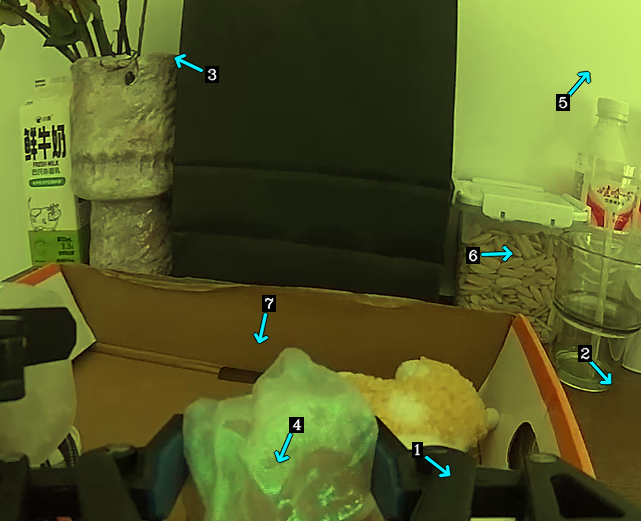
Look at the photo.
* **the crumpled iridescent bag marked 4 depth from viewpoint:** 4.1 inches
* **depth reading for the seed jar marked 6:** 15.5 inches
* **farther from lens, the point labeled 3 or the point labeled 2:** the point labeled 3
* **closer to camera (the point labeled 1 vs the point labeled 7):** the point labeled 1
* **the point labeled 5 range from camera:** 17.0 inches
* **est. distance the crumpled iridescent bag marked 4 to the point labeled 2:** 13.1 inches
